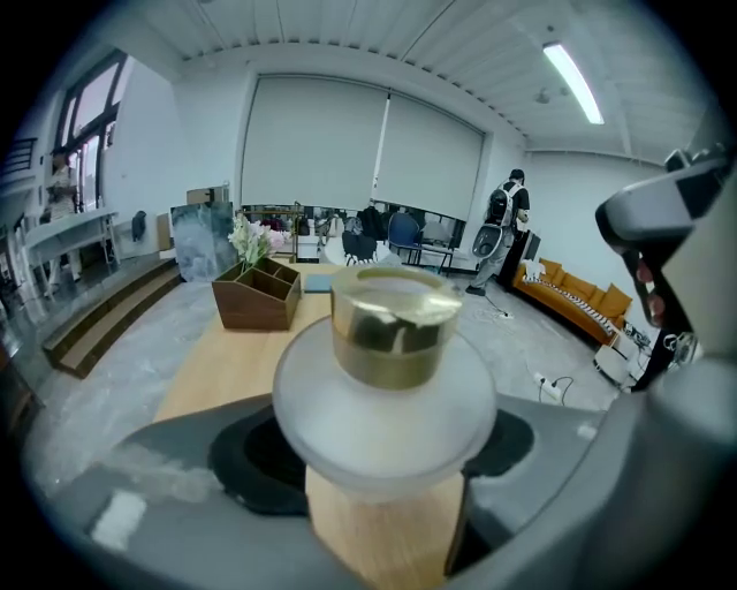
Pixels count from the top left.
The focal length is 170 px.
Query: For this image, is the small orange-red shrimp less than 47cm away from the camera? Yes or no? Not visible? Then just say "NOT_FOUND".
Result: NOT_FOUND
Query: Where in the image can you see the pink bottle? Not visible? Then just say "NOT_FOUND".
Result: NOT_FOUND
Query: Give the pixel coordinates of the organizer. Not visible? Then just say "NOT_FOUND".
Result: (256, 296)
